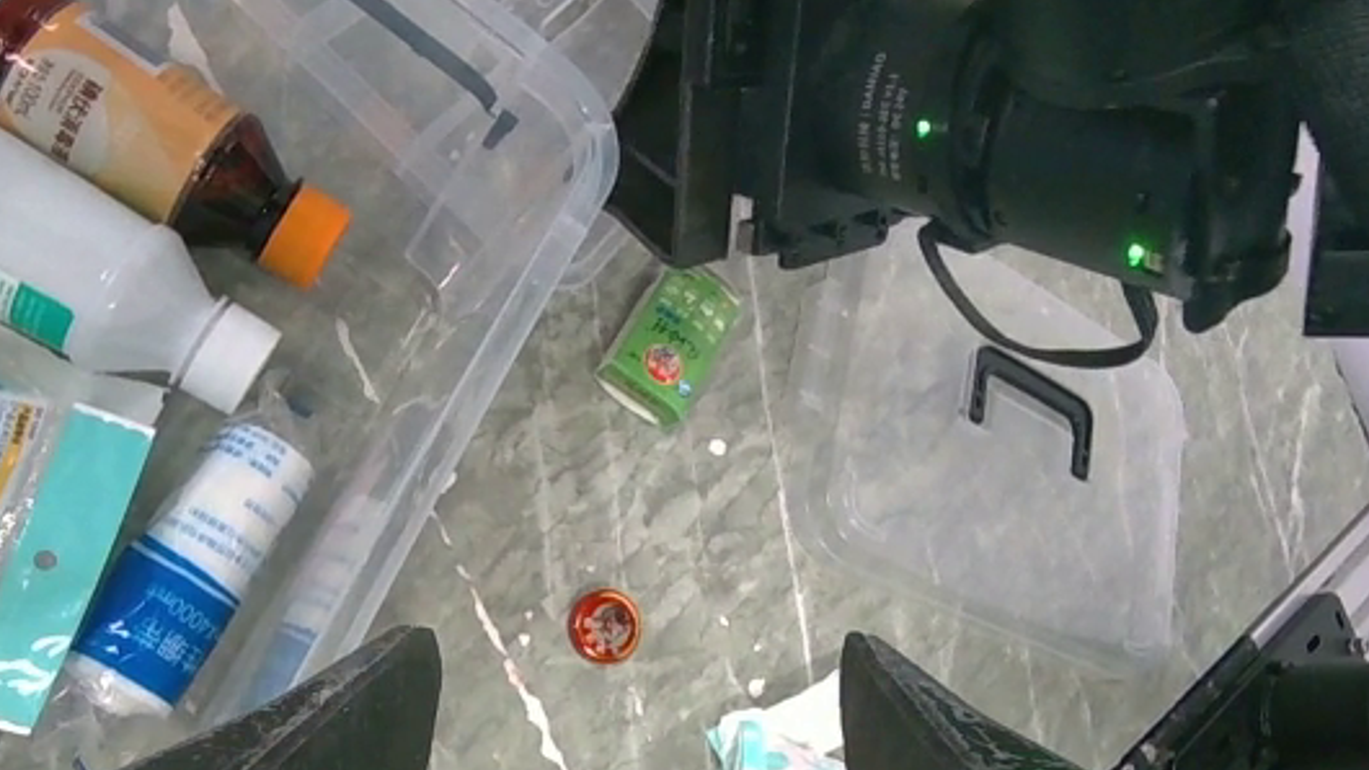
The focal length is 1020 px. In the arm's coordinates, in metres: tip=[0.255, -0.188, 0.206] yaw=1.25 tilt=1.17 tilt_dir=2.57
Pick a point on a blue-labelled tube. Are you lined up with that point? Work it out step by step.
Blue-labelled tube: pixel (184, 605)
Where the gripper would land if lowered straight down: (367, 718)
Offset right in the image: about -0.058 m
Offset up in the image: about 0.026 m
Image right, in the arm's axes = (cos(yaw), sin(yaw)) = (cos(1.25), sin(1.25)) = (0.315, 0.949)
Image up, in the arm's axes = (-sin(yaw), cos(yaw)) = (-0.949, 0.315)
Move = offset right * image right + offset up * image up = -0.058 * (0.315, 0.949) + 0.026 * (-0.949, 0.315) = (-0.043, -0.047) m
New position = tip + move = (0.255, -0.188) + (-0.043, -0.047) = (0.212, -0.235) m
Distance to move = sqrt((-0.043)^2 + (-0.047)^2) = 0.064 m
Lined up (within 0.02 m)? 0.064 >= 0.02, so no
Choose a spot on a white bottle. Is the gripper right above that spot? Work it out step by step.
White bottle: pixel (34, 262)
Where the gripper would land if lowered straight down: (367, 718)
Offset right in the image: about -0.103 m
Offset up in the image: about 0.109 m
Image right, in the arm's axes = (cos(yaw), sin(yaw)) = (cos(1.25), sin(1.25)) = (0.315, 0.949)
Image up, in the arm's axes = (-sin(yaw), cos(yaw)) = (-0.949, 0.315)
Move = offset right * image right + offset up * image up = -0.103 * (0.315, 0.949) + 0.109 * (-0.949, 0.315) = (-0.136, -0.063) m
New position = tip + move = (0.255, -0.188) + (-0.136, -0.063) = (0.119, -0.251) m
Distance to move = sqrt((-0.136)^2 + (-0.063)^2) = 0.150 m
Lined up (within 0.02 m)? 0.150 >= 0.02, so no
